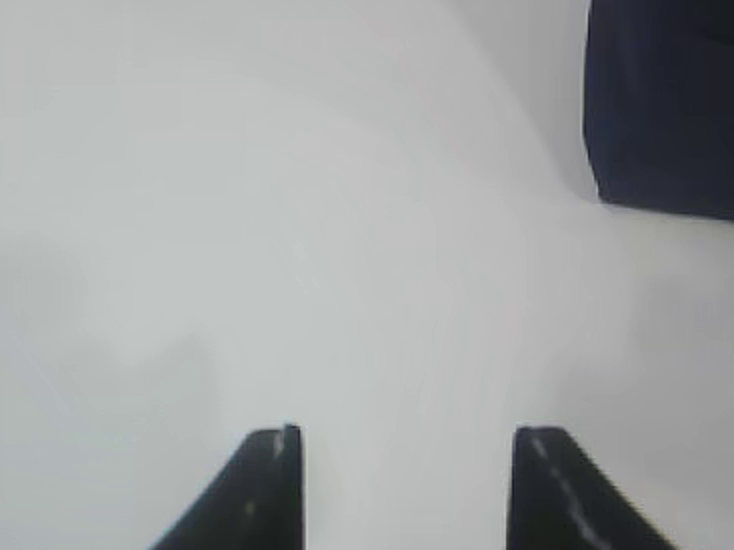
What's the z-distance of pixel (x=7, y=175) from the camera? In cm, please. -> 44.9 cm
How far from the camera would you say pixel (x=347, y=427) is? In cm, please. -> 36.6 cm
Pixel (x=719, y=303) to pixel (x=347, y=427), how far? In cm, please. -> 15.2 cm
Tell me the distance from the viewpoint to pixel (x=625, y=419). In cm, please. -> 35.9 cm
